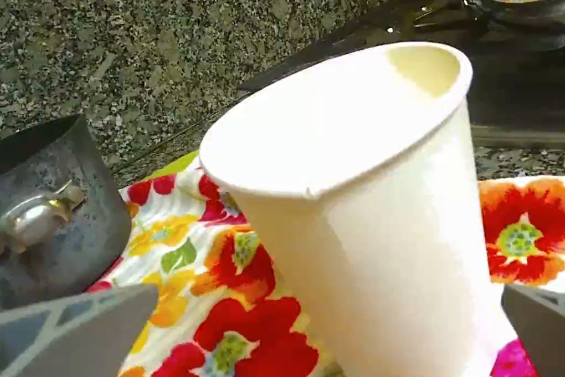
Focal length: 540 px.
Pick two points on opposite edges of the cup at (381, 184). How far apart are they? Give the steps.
Real span ≈ 10.7 cm
Edges: (307, 68), (477, 334)
Span in pixels = √((477 − 307)² + (334 − 68)²) = 316 px
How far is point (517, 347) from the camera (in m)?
0.19
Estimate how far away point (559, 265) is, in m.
0.22
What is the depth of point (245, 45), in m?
0.67
